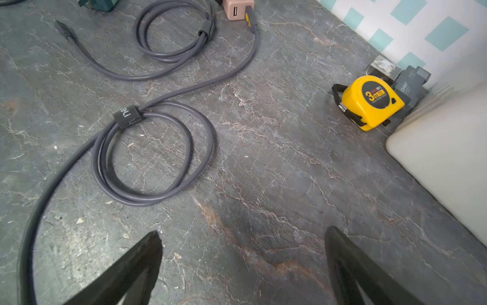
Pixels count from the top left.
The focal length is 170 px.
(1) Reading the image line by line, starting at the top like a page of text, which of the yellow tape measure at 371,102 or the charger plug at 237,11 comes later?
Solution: the yellow tape measure
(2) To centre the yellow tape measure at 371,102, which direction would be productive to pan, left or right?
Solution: right
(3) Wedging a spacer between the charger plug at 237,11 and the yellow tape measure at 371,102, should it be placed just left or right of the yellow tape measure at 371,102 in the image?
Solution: left
